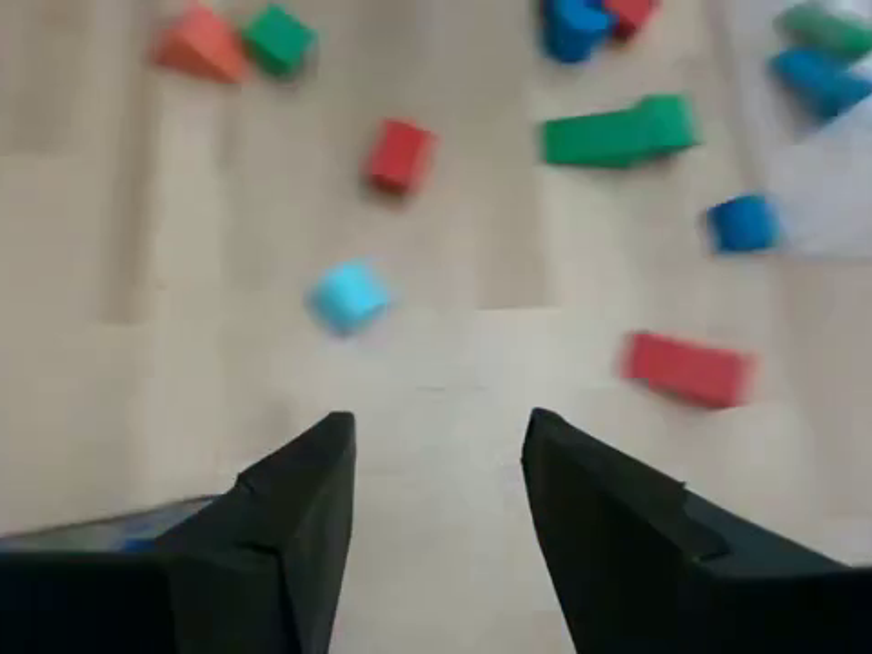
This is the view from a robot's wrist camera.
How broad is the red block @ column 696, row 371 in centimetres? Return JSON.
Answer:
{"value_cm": 3.2}
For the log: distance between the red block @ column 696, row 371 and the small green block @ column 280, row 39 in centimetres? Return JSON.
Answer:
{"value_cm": 30.9}
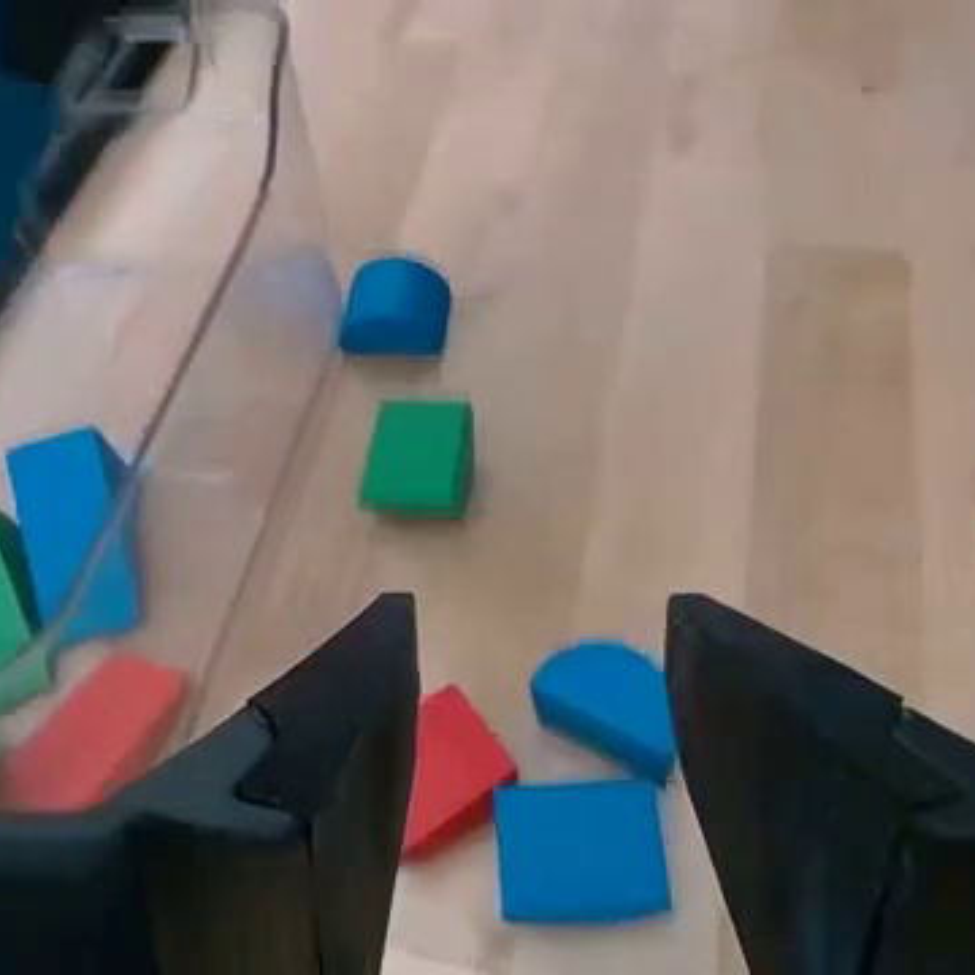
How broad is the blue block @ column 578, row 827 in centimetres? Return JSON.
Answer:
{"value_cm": 3.7}
